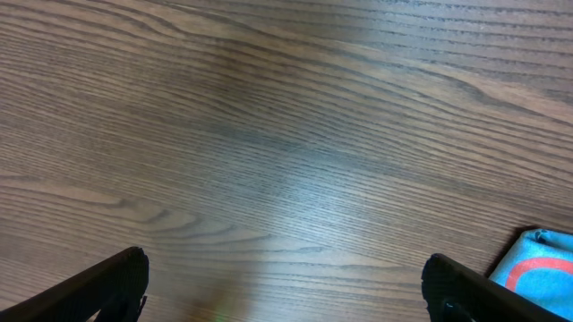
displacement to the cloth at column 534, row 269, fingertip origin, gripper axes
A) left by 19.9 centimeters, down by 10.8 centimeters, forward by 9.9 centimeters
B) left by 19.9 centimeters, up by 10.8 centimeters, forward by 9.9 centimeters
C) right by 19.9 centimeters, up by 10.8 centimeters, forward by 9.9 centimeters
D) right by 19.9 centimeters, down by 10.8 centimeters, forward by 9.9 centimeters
D
